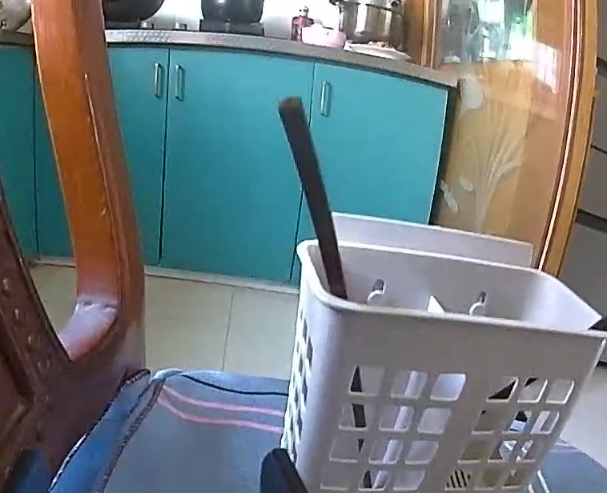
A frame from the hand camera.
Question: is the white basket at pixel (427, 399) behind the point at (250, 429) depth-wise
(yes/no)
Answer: No

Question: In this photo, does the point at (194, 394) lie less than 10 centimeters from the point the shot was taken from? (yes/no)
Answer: No

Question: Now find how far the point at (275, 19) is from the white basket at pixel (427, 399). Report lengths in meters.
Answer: ~1.833 meters

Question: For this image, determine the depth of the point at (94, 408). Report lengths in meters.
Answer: ~0.218 meters

